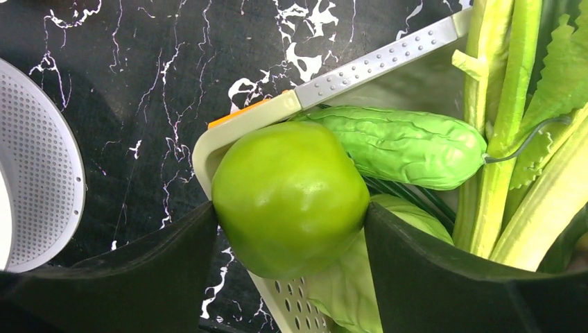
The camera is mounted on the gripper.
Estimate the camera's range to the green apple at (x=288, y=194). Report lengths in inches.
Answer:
Roughly 4.7 inches from the viewpoint.
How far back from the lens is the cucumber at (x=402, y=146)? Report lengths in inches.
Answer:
The cucumber at (x=402, y=146) sits about 5.9 inches away.
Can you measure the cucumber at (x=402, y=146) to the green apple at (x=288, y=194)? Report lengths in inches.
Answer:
Approximately 2.7 inches.
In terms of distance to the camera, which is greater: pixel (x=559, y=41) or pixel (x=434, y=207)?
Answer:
pixel (x=434, y=207)
